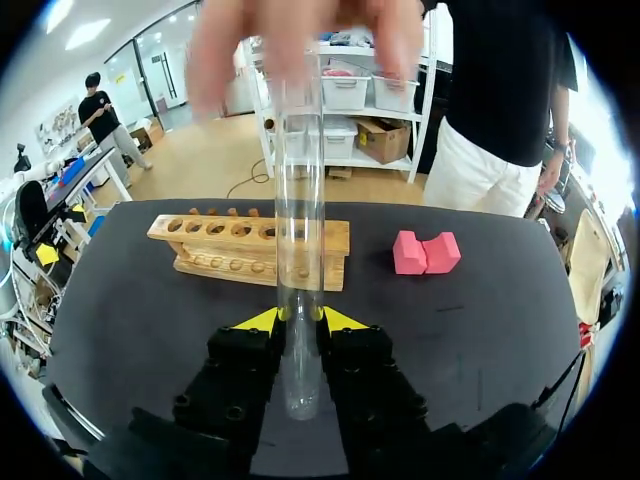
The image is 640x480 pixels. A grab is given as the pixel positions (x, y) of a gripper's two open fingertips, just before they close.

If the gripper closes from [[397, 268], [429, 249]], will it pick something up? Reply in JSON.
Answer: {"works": false, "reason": "finger_hits_object"}

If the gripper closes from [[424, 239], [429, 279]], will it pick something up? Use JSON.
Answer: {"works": true}

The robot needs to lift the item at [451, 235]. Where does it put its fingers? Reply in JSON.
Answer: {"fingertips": [[418, 239], [428, 279]]}

